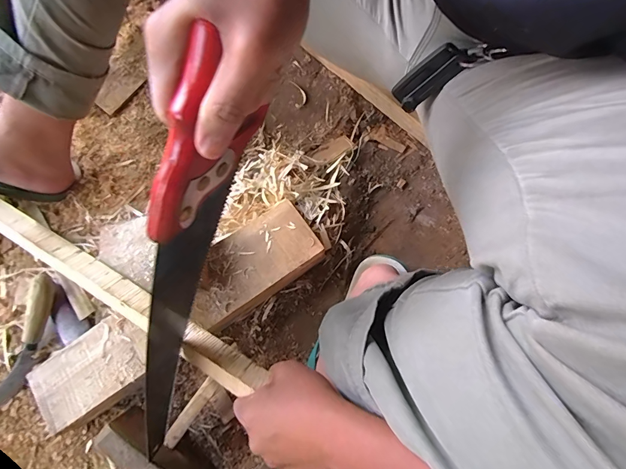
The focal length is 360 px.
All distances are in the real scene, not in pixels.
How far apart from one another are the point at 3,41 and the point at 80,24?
91 millimetres

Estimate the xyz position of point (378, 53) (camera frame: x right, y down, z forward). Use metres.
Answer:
(0.074, -0.206, 0.401)

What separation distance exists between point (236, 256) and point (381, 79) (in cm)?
30.4

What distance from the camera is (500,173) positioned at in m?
0.189

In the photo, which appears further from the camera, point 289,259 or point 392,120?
point 392,120

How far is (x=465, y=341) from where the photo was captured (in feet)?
0.526

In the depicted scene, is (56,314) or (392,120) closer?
(56,314)

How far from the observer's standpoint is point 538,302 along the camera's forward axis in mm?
126

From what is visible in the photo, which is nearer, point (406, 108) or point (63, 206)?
point (406, 108)

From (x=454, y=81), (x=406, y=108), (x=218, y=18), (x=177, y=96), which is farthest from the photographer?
(x=406, y=108)

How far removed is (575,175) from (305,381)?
0.260 meters

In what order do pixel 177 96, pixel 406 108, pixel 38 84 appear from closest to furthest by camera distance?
pixel 177 96 → pixel 406 108 → pixel 38 84

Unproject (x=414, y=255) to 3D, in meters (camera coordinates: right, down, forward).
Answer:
(0.159, 0.032, 0.576)

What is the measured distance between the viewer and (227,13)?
6.73 inches

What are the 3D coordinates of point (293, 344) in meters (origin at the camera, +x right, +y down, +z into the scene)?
(-0.028, 0.161, 0.542)

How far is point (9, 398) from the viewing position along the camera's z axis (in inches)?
19.53

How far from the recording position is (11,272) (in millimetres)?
532

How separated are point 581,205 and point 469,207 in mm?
99

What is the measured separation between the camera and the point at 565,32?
16.5 cm

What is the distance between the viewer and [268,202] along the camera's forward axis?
0.557 metres

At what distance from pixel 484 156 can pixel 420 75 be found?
149 millimetres

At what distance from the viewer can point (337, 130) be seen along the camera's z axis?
2.029 ft

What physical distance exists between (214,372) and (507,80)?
36.8 centimetres
